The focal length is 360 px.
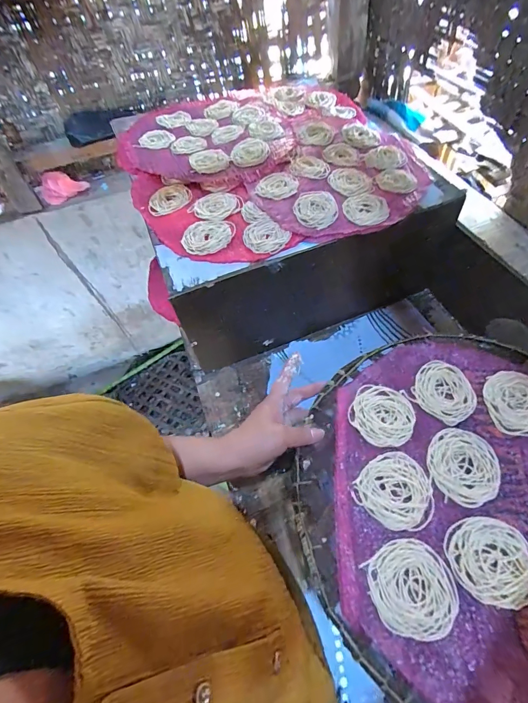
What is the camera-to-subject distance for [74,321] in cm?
138.9

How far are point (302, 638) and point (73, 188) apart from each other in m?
1.164

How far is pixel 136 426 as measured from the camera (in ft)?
0.977

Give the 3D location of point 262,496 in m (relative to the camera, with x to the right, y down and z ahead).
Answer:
(0.001, 0.227, 0.589)

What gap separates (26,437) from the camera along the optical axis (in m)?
0.233

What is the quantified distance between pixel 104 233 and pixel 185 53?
571 mm

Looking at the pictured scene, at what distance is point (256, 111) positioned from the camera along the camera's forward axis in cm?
74.0

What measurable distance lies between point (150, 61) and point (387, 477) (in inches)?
46.09

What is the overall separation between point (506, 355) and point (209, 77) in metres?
1.103

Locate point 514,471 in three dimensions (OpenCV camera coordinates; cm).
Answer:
(27.1, 12.7, 37.9)

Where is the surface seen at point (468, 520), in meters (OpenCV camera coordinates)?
(0.205, 0.166, 0.358)

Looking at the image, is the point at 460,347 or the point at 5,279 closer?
the point at 460,347

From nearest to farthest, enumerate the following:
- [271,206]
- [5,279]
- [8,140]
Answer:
1. [271,206]
2. [8,140]
3. [5,279]

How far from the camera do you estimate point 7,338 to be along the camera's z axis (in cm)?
134.3

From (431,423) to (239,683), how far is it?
301 mm

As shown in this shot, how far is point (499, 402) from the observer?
1.358ft

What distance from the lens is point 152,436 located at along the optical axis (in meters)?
0.311

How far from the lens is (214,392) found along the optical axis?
2.278 feet

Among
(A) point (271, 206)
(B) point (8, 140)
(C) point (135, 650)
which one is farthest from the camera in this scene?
(B) point (8, 140)

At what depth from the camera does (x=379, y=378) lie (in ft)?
1.471

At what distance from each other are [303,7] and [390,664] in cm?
136.3

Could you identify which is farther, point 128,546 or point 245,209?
point 245,209
